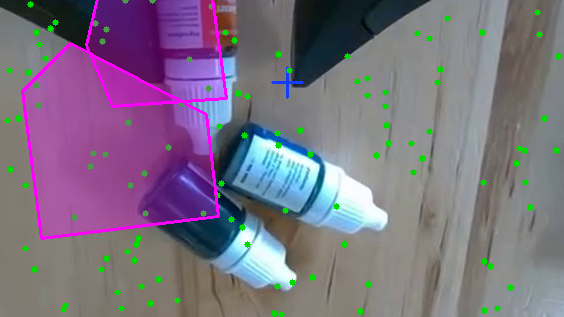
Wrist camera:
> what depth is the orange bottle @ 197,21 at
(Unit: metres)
0.088 meters
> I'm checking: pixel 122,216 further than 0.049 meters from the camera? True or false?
true
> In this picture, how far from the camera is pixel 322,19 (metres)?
0.070 meters
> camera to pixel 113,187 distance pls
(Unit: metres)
0.114 meters
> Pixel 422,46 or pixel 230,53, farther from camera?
pixel 422,46
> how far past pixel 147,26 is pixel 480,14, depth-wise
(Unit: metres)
0.026 meters
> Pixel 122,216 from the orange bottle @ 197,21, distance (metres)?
0.061 meters
